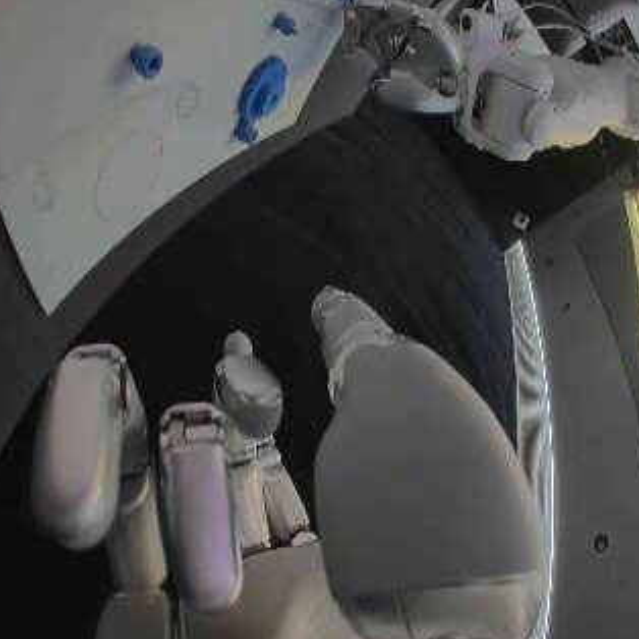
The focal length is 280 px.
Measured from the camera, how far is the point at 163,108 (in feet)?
0.53

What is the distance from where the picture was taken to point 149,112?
15.2 cm

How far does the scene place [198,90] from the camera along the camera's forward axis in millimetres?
183

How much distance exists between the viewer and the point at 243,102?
245 mm

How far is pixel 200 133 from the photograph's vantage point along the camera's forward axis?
22.5 centimetres

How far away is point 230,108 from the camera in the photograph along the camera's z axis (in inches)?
9.48

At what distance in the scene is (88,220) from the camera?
15.6 centimetres

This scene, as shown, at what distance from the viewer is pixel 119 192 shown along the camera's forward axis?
0.17 m

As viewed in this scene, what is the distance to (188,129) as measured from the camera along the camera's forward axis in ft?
0.68
